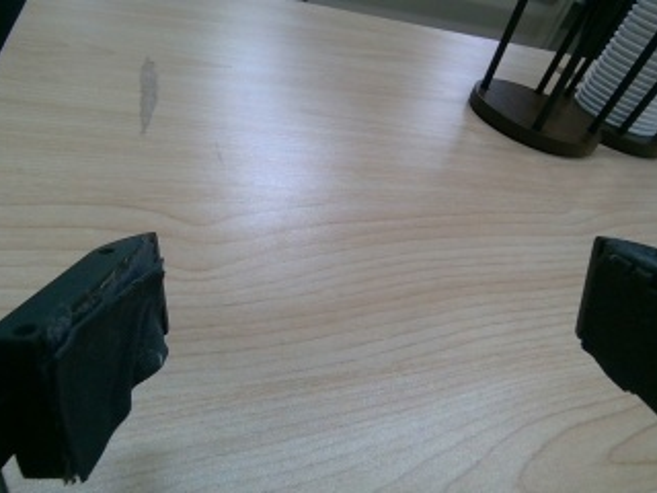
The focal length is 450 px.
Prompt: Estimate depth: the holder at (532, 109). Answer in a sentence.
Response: The holder at (532, 109) sits about 356 millimetres away.

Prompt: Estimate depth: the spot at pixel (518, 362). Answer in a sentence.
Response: The spot at pixel (518, 362) sits about 167 millimetres away.

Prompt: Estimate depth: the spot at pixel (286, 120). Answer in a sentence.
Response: The spot at pixel (286, 120) sits about 260 millimetres away.

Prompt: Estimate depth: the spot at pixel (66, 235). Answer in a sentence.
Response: The spot at pixel (66, 235) sits about 155 millimetres away.

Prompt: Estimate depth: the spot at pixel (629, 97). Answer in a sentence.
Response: The spot at pixel (629, 97) sits about 363 millimetres away.

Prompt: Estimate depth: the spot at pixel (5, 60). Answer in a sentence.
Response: The spot at pixel (5, 60) sits about 228 millimetres away.

